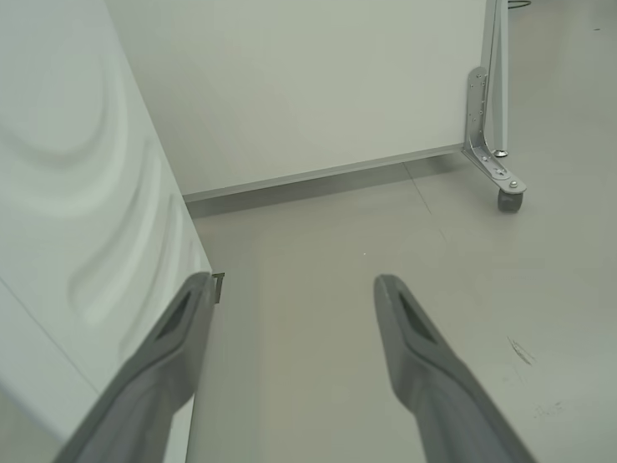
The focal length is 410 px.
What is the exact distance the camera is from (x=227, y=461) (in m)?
0.481

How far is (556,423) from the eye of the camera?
0.468 metres

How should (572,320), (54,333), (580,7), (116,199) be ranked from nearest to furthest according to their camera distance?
(54,333) < (116,199) < (572,320) < (580,7)

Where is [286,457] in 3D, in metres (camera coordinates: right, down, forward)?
(-0.027, 0.268, 0.478)

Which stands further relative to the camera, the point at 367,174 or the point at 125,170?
the point at 367,174

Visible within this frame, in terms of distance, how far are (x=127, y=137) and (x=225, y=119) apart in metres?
0.315

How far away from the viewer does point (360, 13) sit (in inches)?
27.29

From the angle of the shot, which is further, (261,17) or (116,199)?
(261,17)

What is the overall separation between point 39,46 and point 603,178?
0.926 meters

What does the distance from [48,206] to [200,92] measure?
0.482 meters

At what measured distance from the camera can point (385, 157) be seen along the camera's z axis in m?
0.856

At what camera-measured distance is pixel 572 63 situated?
4.294 ft

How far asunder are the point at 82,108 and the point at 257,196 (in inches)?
23.88

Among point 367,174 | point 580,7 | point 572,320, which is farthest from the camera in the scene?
point 580,7

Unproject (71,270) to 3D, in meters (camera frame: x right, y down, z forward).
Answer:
(-0.195, 0.032, 0.321)

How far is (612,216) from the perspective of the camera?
0.730 metres

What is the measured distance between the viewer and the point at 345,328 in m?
0.622

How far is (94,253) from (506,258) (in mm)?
610

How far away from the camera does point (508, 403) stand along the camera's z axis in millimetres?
496

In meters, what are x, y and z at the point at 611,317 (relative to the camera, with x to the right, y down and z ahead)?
(0.402, 0.115, 0.569)

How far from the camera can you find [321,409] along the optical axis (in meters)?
0.523

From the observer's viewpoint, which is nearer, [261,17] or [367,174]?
[261,17]

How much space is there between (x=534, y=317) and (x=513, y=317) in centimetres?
2.6
